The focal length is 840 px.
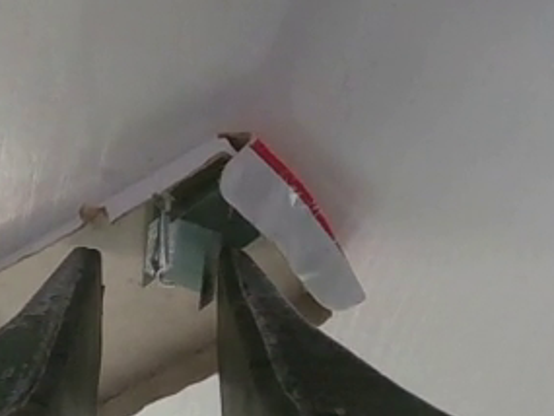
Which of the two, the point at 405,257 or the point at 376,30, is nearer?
the point at 376,30

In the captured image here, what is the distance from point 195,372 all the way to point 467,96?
72mm

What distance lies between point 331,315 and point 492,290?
0.106ft

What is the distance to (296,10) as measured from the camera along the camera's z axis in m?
0.140

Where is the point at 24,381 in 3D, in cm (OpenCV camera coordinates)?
(-2.6, 1.8, 8.5)

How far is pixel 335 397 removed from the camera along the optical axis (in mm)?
85

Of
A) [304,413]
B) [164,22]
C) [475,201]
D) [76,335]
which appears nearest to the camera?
[304,413]

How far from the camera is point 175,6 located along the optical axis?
13.6cm

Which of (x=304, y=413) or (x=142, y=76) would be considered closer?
(x=304, y=413)

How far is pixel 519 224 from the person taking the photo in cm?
16.6

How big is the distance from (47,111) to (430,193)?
0.072 metres

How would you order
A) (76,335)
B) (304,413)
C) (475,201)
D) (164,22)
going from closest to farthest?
(304,413)
(76,335)
(164,22)
(475,201)

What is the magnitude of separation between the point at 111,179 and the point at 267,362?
66 mm

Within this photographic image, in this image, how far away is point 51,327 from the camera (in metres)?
0.101

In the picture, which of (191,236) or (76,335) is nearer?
(76,335)

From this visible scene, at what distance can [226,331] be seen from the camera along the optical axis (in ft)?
0.407

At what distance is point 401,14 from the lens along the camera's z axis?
14.3cm

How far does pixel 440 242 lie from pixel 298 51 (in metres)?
0.048

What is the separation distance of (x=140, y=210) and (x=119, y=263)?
0.011 metres

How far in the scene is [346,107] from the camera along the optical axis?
149 millimetres

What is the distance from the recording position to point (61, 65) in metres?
0.138

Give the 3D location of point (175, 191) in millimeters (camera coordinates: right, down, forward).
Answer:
(-18, -3, 148)

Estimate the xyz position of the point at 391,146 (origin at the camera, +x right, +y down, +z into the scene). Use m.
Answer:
(0.020, -0.011, 0.154)
